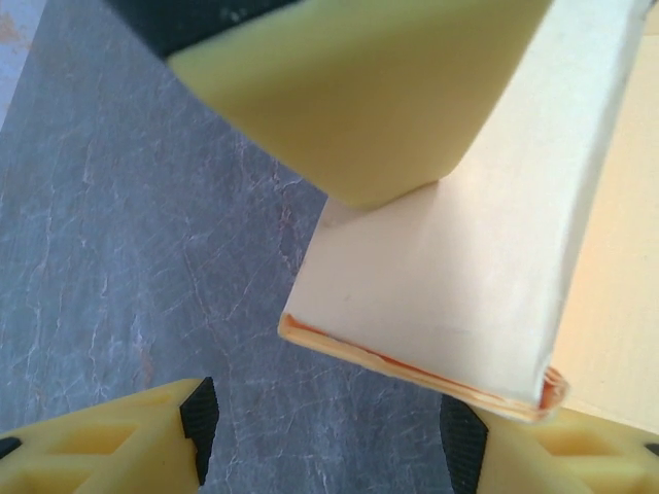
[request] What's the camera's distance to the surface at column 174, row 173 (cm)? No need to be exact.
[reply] 25 centimetres
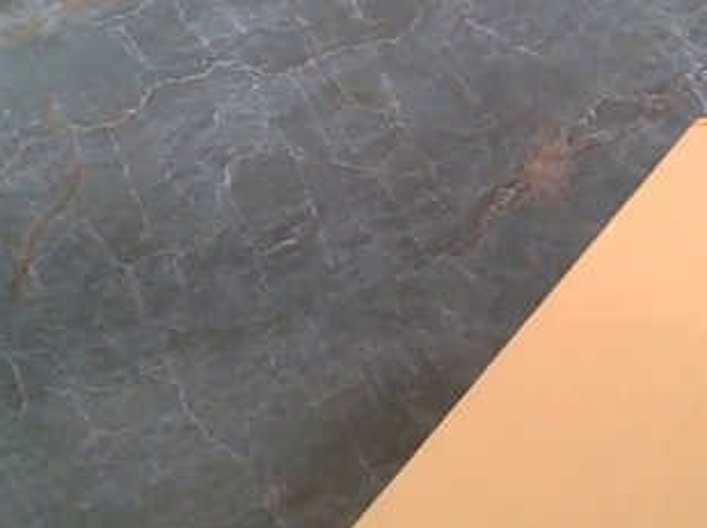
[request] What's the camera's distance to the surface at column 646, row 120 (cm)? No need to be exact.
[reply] 24 centimetres
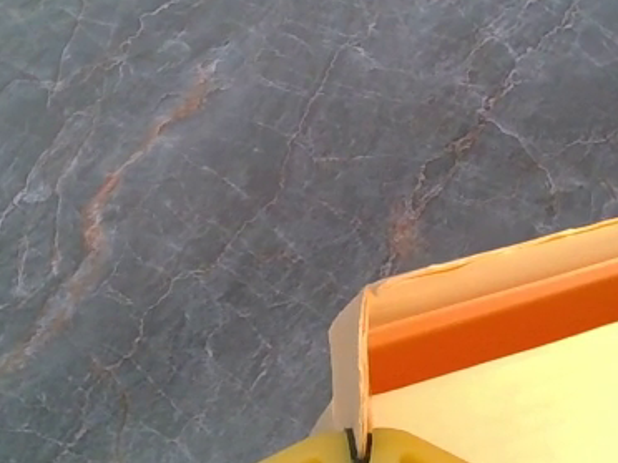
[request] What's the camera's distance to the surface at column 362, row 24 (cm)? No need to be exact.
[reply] 28 centimetres
